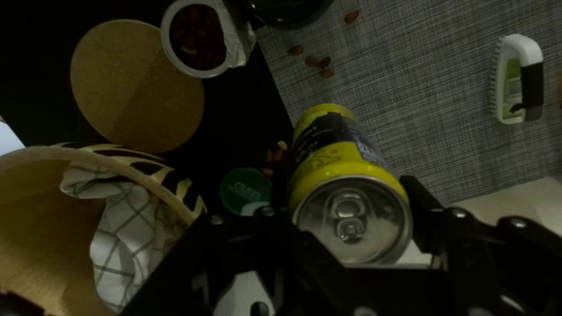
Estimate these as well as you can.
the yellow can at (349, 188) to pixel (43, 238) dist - 49.0 centimeters.
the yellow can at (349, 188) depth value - 13.8 centimeters.
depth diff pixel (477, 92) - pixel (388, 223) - 27.5 centimeters.
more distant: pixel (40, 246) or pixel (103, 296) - Pixel (40, 246).
